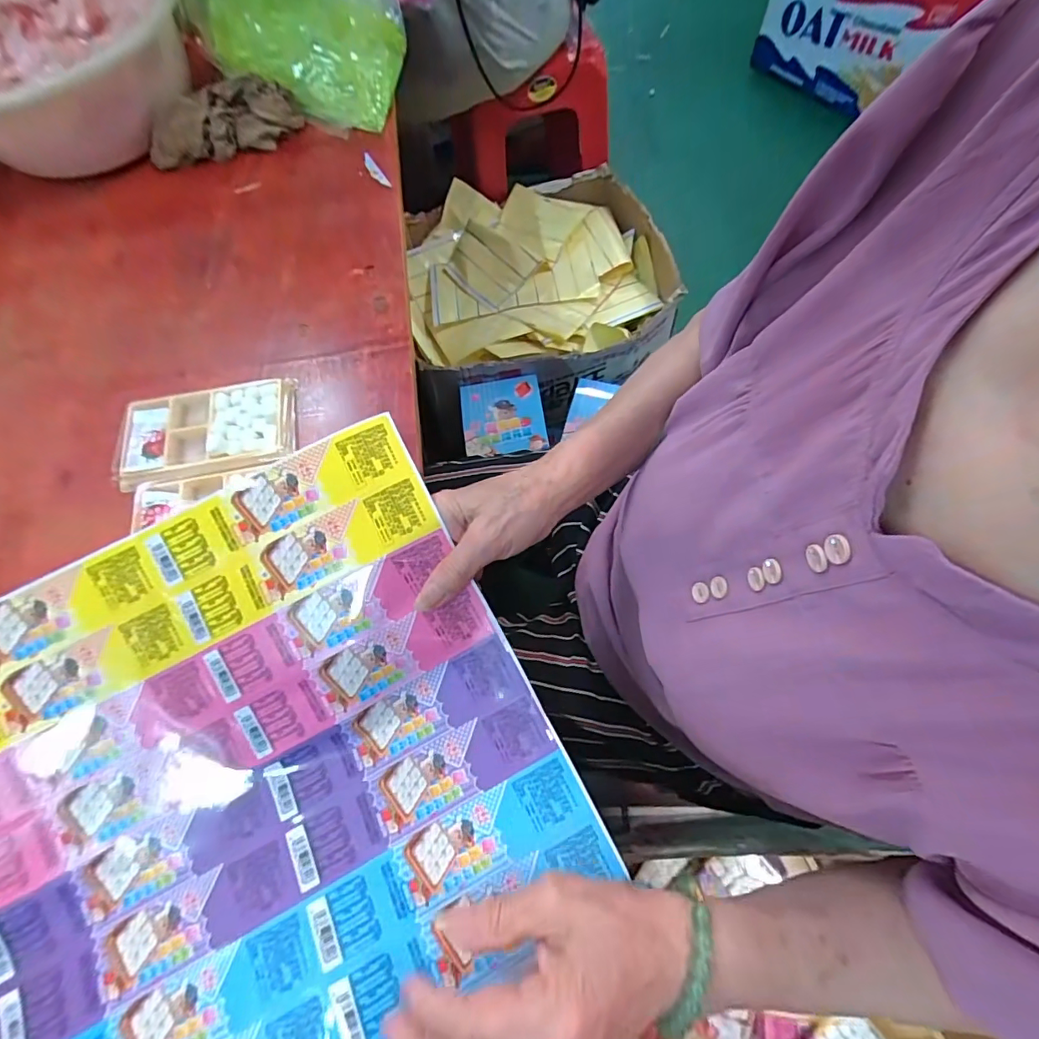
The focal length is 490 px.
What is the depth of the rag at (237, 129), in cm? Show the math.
Opposite edges: (149, 149), (305, 115)
Real size ~ 16.0 cm
Size in pixels = sqrt((305 - 149)**2 + (149 - 115)**2) = 160 px
Depth = focal length * real size / size in pixels = 490 * 16.0 / 160 = 49.0 cm
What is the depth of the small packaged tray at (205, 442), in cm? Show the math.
Opposite edges: (118, 449), (295, 411)
Real size ~ 14.4 cm
Size in pixels = sqrt((295 - 118)**2 + (449 - 411)**2) = 181 px
Depth = focal length * real size / size in pixels = 490 * 14.4 / 181 = 39.0 cm
